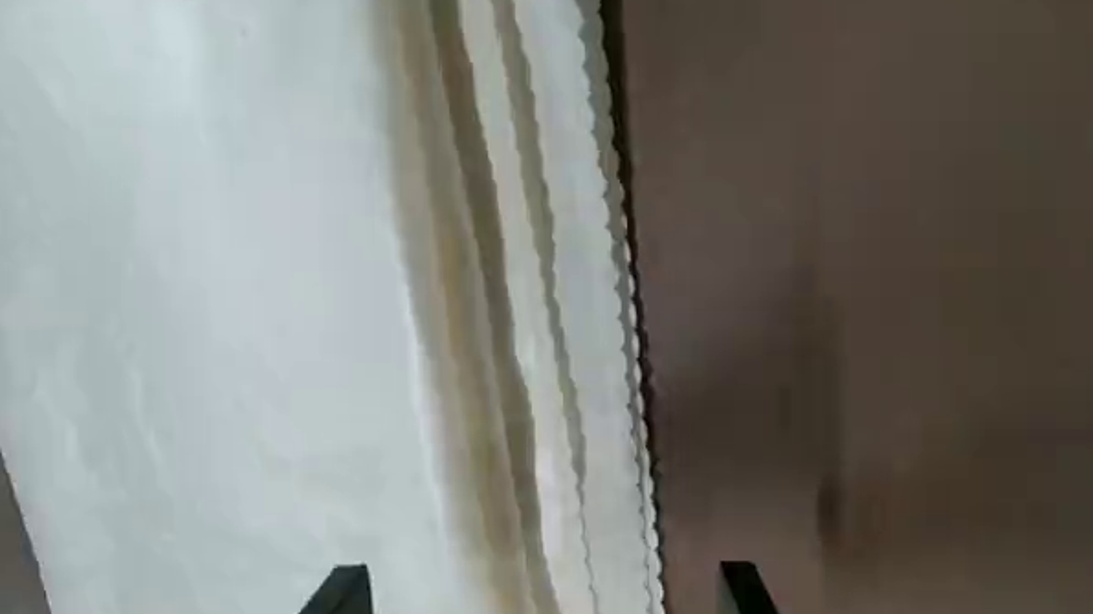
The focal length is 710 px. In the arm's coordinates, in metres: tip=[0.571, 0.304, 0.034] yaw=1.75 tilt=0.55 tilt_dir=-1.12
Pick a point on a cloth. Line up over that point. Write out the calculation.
Cloth: at (276, 253)
Going straight down, the gripper lands at: (615, 519)
Error right in the picture ≈ -0.115 m
Error up in the picture ≈ 0.060 m
Picture right, in the arm's axes = (cos(yaw), sin(yaw)) = (cos(1.75), sin(1.75)) = (-0.178, 0.984)
Picture up, in the arm's axes = (-sin(yaw), cos(yaw)) = (-0.984, -0.178)
Move = error right × picture right + error up × picture up = -0.115 × (-0.178, 0.984) + 0.060 × (-0.984, -0.178) = (-0.039, -0.124) m
Goal = tip + move = (0.571, 0.304) + (-0.039, -0.124) = (0.532, 0.180) m
Length of the move = √((-0.039)² + (-0.124)²) = 0.130 m
Already lined up (within 0.02 m)? 0.130 ≥ 0.02, so no
